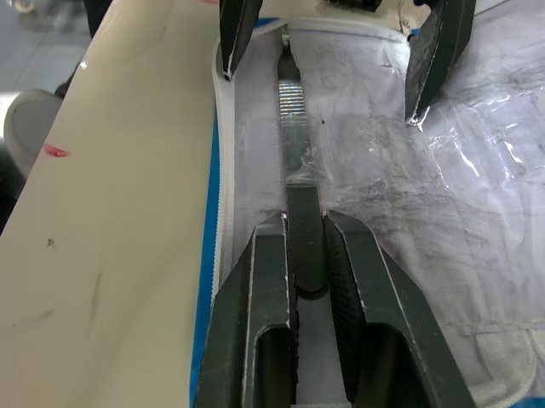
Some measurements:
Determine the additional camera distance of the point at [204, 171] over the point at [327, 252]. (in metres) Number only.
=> 0.025
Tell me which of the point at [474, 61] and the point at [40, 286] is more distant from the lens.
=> point at [474, 61]
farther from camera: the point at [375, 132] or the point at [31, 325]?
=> point at [375, 132]
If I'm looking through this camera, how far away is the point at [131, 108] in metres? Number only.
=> 0.137
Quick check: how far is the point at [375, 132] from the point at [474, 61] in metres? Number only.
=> 0.055
